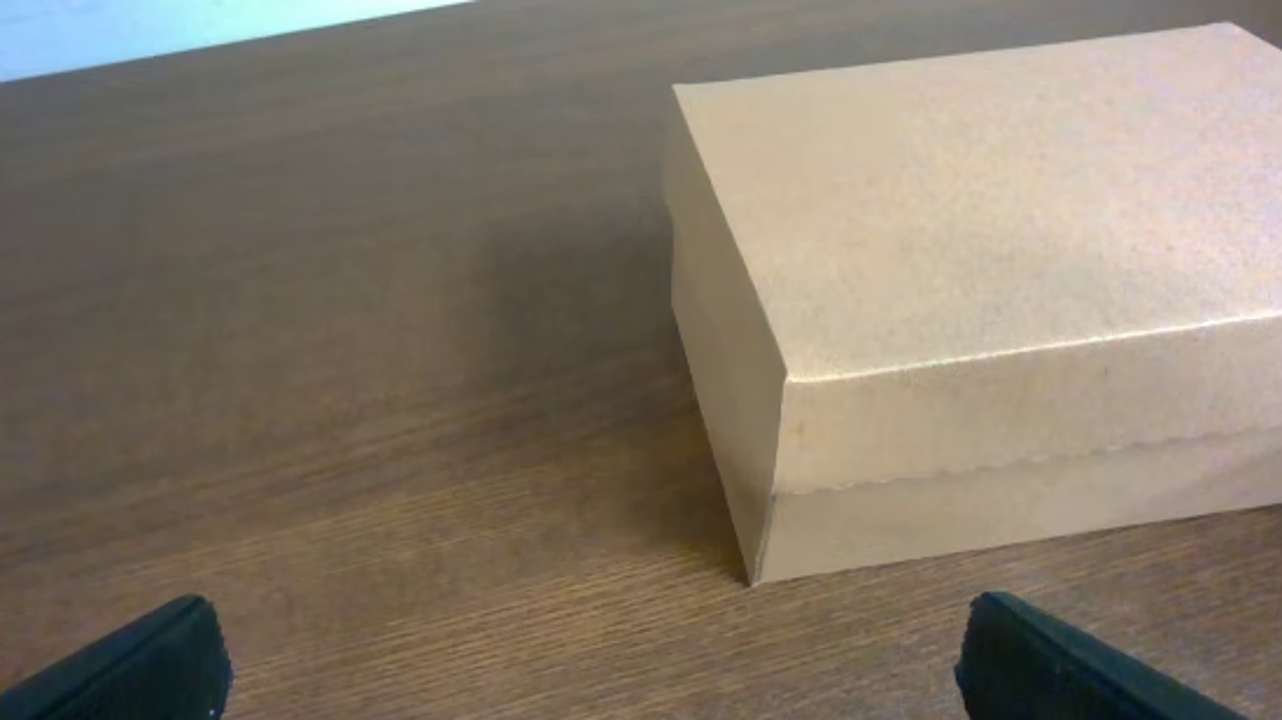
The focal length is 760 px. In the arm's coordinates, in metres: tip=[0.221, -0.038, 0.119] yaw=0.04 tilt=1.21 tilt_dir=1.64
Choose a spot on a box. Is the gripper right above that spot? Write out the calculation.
Box: pixel (1012, 238)
Going straight down, the gripper lands: below the picture
Gap right in the picture ≈ 0.100 m
Gap up in the picture ≈ 0.111 m
Picture right, in the arm's axes = (cos(yaw), sin(yaw)) = (cos(0.04), sin(0.04)) = (0.999, 0.040)
Picture up, in the arm's axes = (-sin(yaw), cos(yaw)) = (-0.040, 0.999)
Move = gap right · picture right + gap up · picture up = 0.100 · (0.999, 0.040) + 0.111 · (-0.040, 0.999) = (0.095, 0.115) m
New position = tip + move = (0.221, -0.038) + (0.095, 0.115) = (0.316, 0.077) m
Distance to move = √(0.095² + 0.115²) = 0.149 m
Lined up (within 0.02 m)? 0.149 ≥ 0.02, so no
